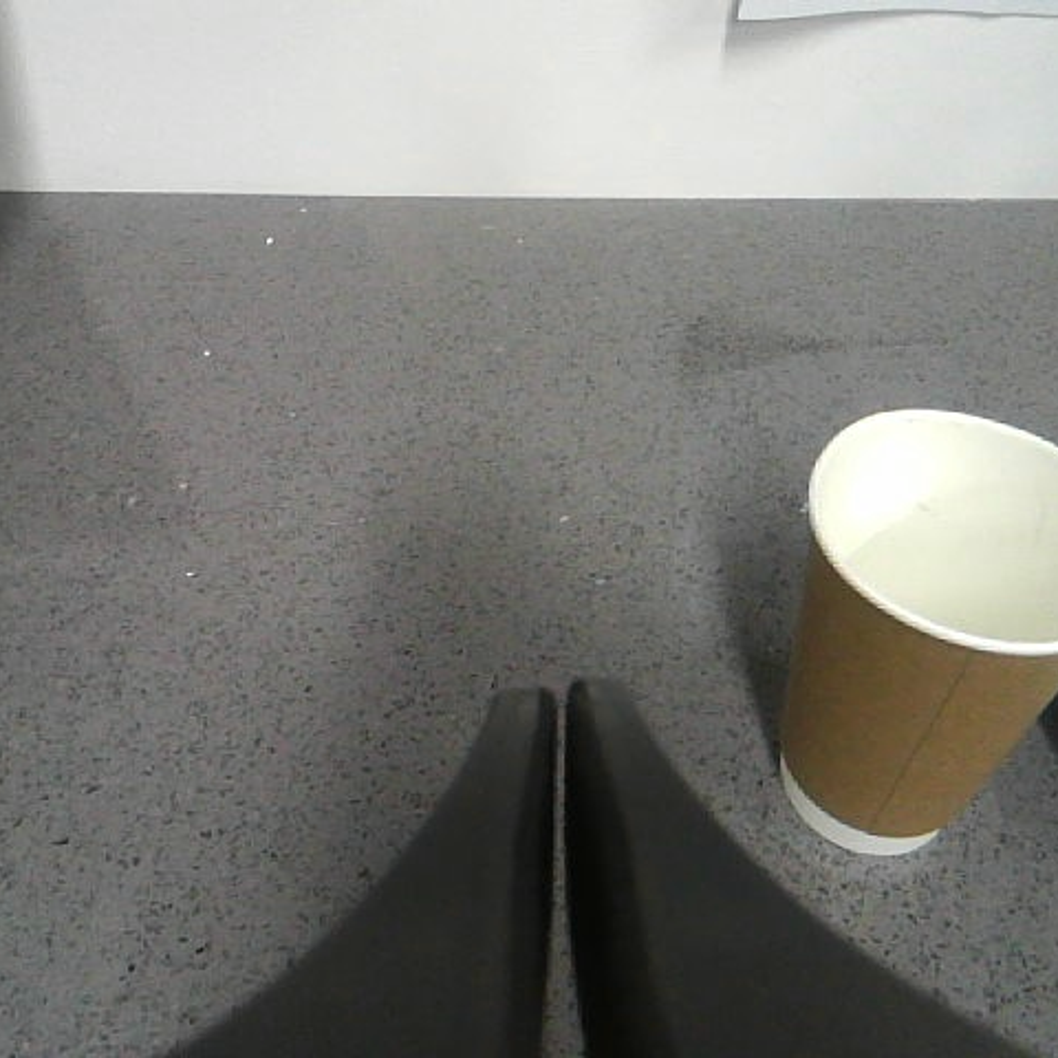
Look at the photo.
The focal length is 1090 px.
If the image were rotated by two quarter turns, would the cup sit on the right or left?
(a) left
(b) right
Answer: (a) left
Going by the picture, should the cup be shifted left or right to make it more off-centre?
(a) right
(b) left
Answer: (a) right
